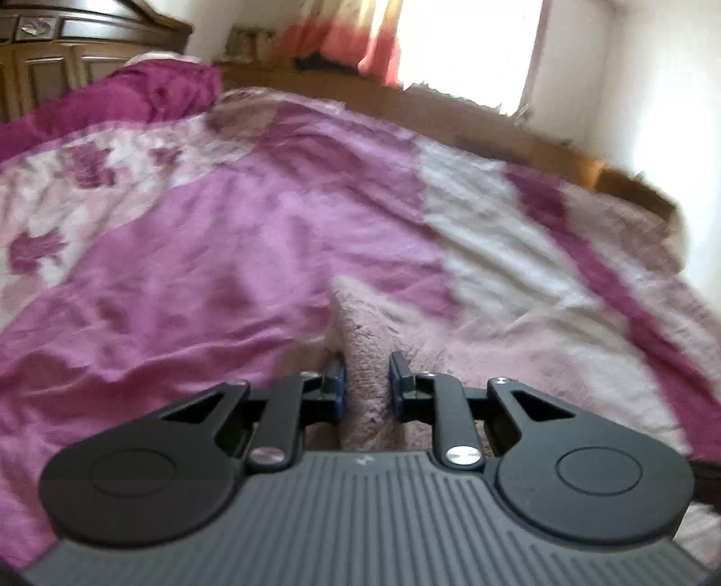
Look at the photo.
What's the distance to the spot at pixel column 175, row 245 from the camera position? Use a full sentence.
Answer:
The spot at pixel column 175, row 245 appears at a camera distance of 337 millimetres.
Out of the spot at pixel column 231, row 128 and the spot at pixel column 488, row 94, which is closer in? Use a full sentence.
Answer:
Between the spot at pixel column 231, row 128 and the spot at pixel column 488, row 94, the one closer to the camera is the spot at pixel column 231, row 128.
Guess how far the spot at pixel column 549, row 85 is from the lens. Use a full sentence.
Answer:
The distance from the camera to the spot at pixel column 549, row 85 is 2266 millimetres.
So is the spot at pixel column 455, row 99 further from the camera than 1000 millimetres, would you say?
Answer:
Yes
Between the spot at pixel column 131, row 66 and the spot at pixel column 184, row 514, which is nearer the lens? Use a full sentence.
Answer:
Of the two, the spot at pixel column 184, row 514 and the spot at pixel column 131, row 66, the one nearest the camera is the spot at pixel column 184, row 514.
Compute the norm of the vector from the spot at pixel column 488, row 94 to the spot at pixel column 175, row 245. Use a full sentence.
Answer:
The vector from the spot at pixel column 488, row 94 to the spot at pixel column 175, row 245 has a length of 2883 millimetres.
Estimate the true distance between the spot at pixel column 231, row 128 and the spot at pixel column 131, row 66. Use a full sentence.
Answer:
The Euclidean distance from the spot at pixel column 231, row 128 to the spot at pixel column 131, row 66 measures 390 millimetres.
